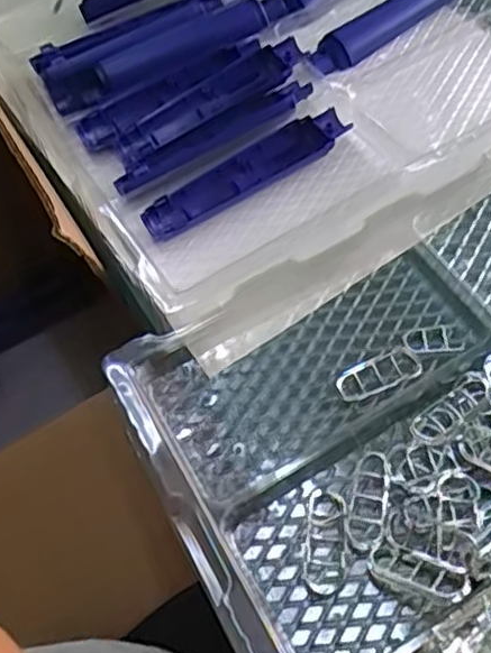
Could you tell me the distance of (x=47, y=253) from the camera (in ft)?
3.112

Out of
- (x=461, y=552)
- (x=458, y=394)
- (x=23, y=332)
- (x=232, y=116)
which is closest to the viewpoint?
(x=461, y=552)

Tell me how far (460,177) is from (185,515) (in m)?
0.288

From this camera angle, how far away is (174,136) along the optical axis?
0.547 meters

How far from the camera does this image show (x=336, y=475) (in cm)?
39.8

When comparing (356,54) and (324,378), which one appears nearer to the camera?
(324,378)

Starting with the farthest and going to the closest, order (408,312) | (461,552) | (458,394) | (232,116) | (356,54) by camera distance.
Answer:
(356,54), (232,116), (408,312), (458,394), (461,552)

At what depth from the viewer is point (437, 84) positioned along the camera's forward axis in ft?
1.836

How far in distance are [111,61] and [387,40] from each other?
237mm

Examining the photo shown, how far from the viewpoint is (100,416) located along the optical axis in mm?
585

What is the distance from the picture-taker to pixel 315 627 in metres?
0.363

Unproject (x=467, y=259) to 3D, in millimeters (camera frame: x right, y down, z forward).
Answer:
(150, -45, 467)

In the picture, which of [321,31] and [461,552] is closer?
[461,552]

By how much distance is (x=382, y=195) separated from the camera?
18.77 inches

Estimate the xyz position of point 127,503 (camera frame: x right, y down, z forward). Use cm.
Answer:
(-9.3, 14.1, 59.1)

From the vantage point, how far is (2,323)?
966mm

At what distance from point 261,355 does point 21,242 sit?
56.9cm

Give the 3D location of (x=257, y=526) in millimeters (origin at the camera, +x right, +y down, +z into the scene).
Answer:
(7, 107, 391)

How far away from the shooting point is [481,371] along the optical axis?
0.406 m

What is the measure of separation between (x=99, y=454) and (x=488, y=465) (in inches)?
12.70

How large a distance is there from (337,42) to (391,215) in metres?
0.213

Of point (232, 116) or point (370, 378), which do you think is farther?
point (232, 116)
